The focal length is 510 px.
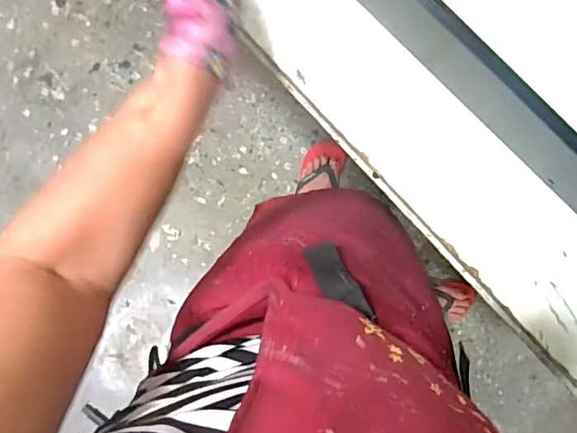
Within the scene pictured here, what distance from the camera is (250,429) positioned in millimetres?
206

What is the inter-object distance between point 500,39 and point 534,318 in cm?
25.8

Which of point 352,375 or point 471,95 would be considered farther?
point 471,95

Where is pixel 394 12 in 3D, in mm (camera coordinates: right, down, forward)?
(88, -167, 405)

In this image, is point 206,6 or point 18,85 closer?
point 206,6

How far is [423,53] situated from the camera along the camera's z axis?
1.371ft

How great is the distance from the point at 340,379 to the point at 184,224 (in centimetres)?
121.2

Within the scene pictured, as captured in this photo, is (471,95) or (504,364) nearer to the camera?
(471,95)

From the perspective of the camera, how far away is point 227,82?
134.0 cm

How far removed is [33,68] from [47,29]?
10.7cm

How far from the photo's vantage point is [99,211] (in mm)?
339

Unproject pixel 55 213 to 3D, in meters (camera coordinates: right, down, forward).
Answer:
(-0.135, -0.002, 0.333)

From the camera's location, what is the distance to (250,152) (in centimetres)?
136.8

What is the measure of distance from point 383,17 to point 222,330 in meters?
0.279

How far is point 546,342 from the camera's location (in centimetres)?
44.1

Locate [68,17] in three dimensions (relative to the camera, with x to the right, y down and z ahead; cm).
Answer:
(-53.8, -50.2, 138.4)

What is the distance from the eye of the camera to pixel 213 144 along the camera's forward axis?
4.511 ft

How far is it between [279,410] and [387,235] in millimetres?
440

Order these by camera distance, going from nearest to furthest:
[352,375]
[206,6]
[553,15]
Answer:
1. [352,375]
2. [206,6]
3. [553,15]

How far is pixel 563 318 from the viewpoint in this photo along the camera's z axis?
436mm

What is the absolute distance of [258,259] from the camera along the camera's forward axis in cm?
49.0

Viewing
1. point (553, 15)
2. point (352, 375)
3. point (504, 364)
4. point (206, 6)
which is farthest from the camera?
point (504, 364)

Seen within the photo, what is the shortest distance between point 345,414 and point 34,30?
4.768 feet
